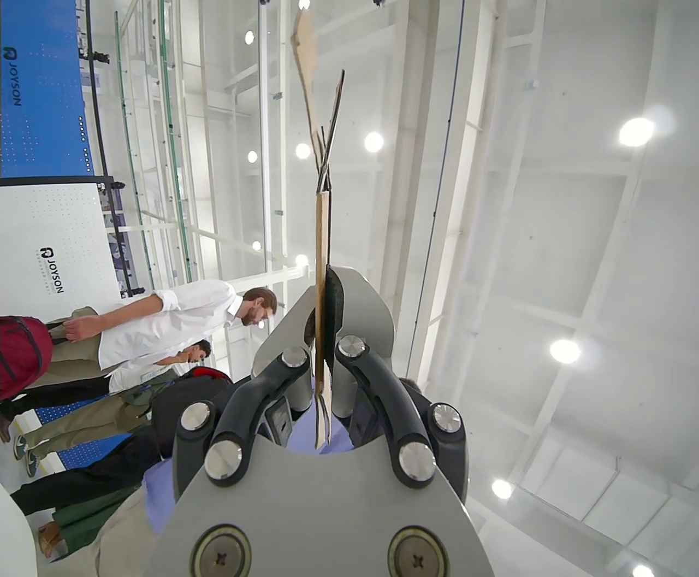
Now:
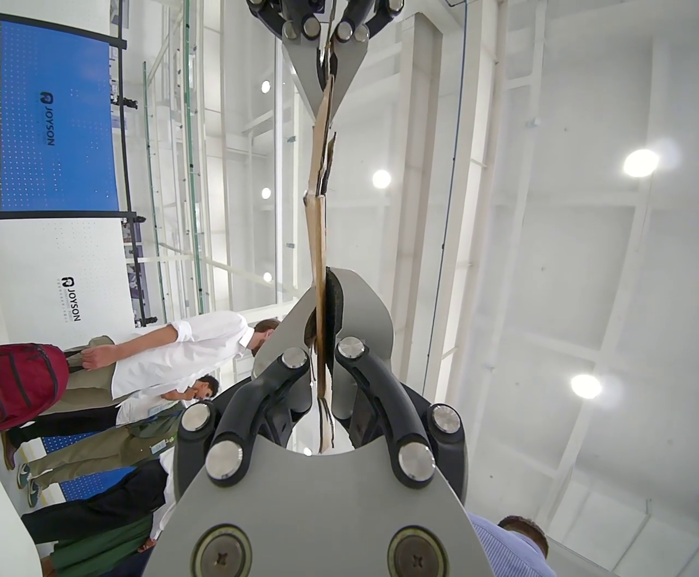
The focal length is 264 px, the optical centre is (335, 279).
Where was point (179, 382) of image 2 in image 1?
[168, 351]
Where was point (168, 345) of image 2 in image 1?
[154, 314]
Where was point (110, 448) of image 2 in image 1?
[105, 416]
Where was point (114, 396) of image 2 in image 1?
[103, 367]
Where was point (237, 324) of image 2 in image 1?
[224, 293]
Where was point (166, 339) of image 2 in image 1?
[151, 308]
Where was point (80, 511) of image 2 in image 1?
[79, 477]
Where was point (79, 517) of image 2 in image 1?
[78, 482]
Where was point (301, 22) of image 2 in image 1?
moved
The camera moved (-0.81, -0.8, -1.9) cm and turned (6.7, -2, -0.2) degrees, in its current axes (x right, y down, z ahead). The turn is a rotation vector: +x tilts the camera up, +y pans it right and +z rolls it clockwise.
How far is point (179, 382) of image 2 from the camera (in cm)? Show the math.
In image 1: (168, 351)
Lens distortion: small
Without the rotation = (168, 351) rotated by (-6.7, 2, 0.2) degrees = (174, 383)
Parallax in x = 174 - 179 = -5 px, too small to triangulate
Estimated depth ~ 133.1 cm
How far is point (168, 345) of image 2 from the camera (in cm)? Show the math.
In image 1: (154, 314)
Lens distortion: small
Without the rotation = (154, 314) rotated by (-6.7, 2, 0.2) degrees = (163, 344)
Parallax in x = 163 - 168 = -5 px, too small to triangulate
Estimated depth ~ 122.9 cm
